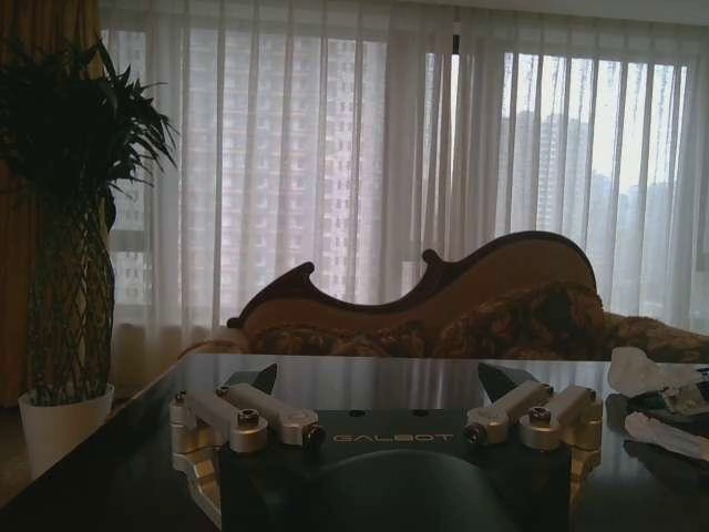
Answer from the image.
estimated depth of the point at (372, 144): 250.1 cm
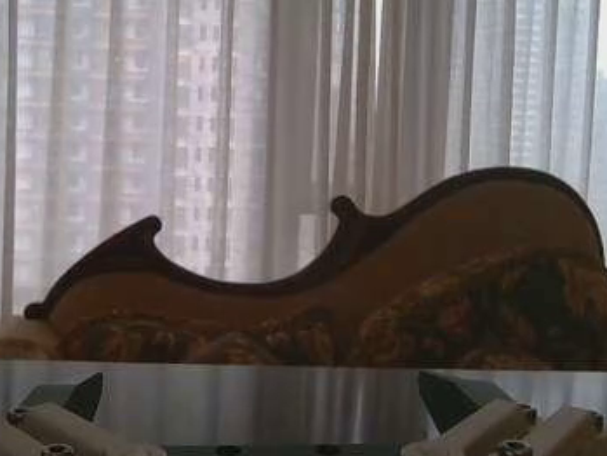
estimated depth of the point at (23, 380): 58.2 cm
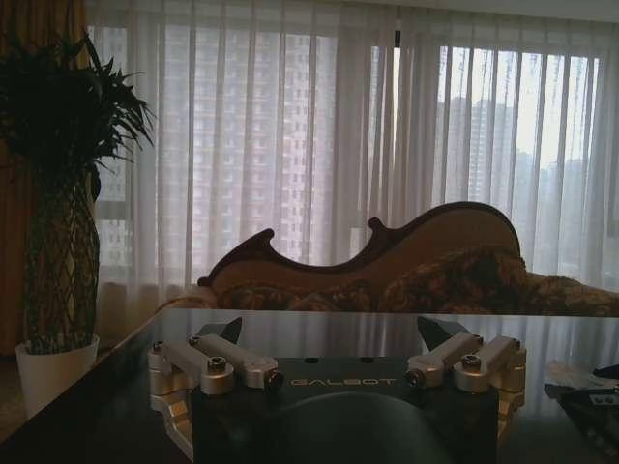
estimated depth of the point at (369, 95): 252.4 cm
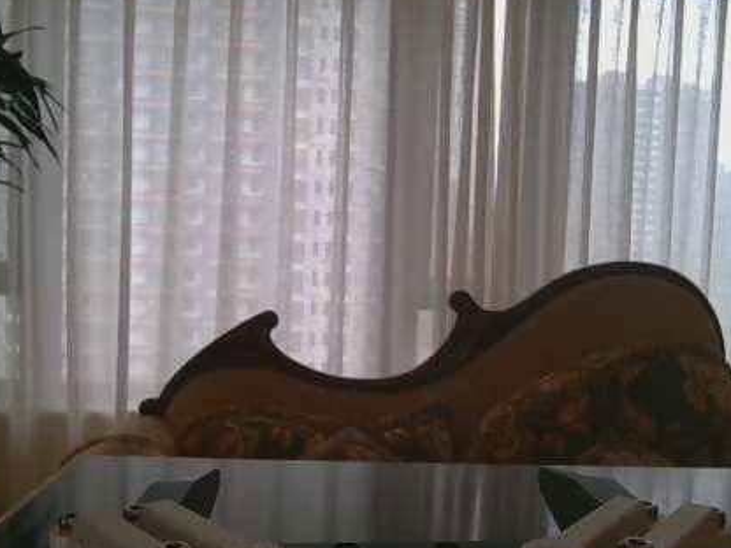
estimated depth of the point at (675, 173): 270.9 cm
